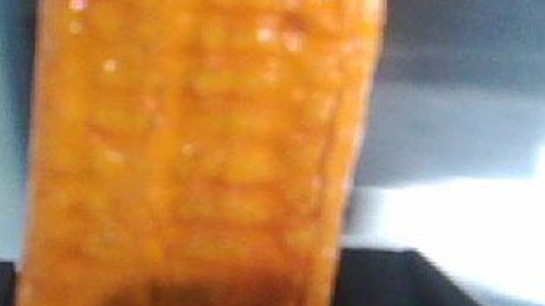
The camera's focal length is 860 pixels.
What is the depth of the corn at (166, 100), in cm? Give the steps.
Real size: about 3.4 cm
Opposite edges: (36, 91), (362, 116)
Size in pixels = sqrt((362 - 36)^2 + (116 - 91)^2) = 327 px
Distance from the camera = focal length * real size / size in pixels = 860 * 3.4 / 327 = 8.9 cm
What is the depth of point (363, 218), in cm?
18.1
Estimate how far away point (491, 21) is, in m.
0.166
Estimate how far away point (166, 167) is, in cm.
8.7
